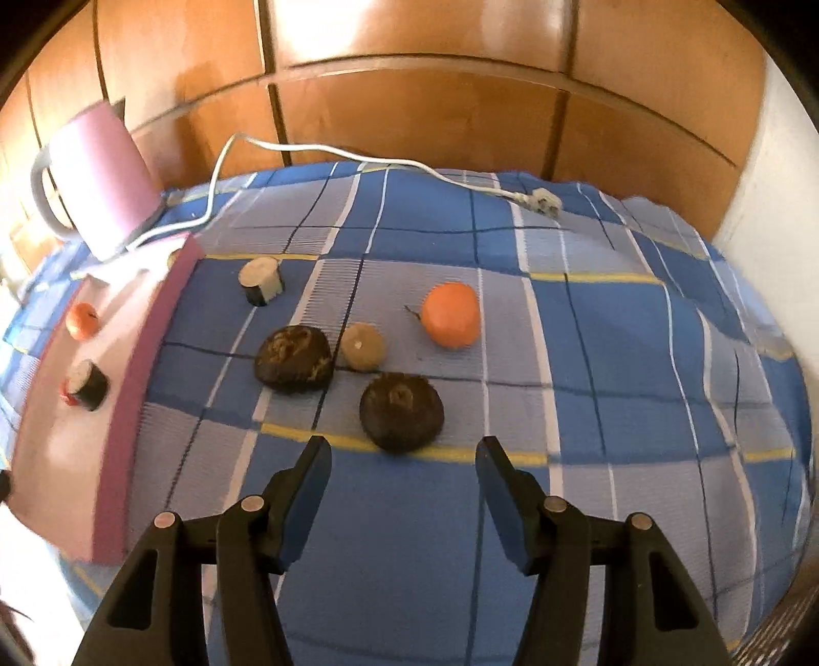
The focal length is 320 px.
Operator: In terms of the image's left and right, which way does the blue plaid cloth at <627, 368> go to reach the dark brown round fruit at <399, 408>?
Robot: Left.
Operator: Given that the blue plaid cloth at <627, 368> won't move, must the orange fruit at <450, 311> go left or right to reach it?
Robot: Right.
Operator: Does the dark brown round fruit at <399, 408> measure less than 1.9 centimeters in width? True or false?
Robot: False.
